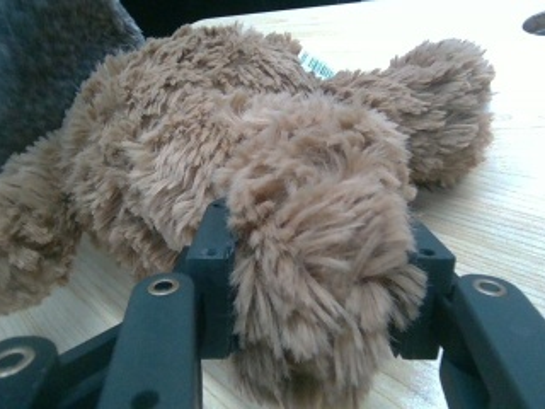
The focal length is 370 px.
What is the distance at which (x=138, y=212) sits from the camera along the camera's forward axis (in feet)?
0.391

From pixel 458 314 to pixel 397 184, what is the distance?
3.0cm

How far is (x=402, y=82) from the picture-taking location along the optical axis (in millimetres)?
179

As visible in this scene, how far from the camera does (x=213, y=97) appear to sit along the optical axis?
126 millimetres

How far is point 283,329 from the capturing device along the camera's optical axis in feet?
0.236

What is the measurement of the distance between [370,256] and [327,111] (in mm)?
38

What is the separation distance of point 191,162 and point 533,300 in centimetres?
14.7

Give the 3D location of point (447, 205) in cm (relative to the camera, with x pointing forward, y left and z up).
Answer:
(19.9, -9.4, 0.0)

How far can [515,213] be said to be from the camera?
18.2 centimetres

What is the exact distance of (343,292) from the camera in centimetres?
7.3

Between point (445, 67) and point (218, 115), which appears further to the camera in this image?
point (445, 67)

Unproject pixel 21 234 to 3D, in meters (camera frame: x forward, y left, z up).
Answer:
(0.159, 0.109, -0.013)

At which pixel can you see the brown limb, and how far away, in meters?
(321, 222), 0.077 meters

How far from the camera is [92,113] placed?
0.151m

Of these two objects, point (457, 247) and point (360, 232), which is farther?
point (457, 247)

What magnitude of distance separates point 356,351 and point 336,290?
0.012 m

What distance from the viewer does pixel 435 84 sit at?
0.585ft

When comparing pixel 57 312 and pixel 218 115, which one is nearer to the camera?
pixel 218 115
